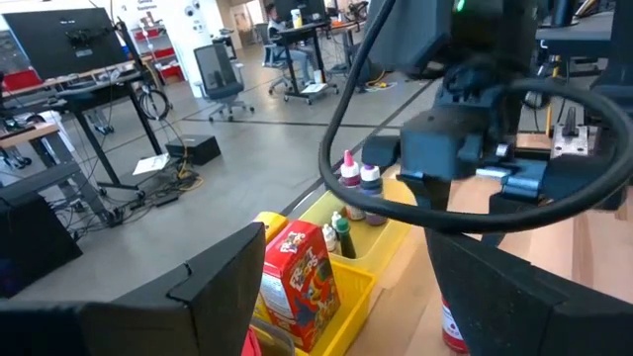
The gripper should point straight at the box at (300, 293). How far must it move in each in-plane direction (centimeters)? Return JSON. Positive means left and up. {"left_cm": 3.0, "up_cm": -15.7}
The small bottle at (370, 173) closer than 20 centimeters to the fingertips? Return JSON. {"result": false}
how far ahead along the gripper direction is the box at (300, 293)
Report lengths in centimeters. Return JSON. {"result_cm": 16.3}
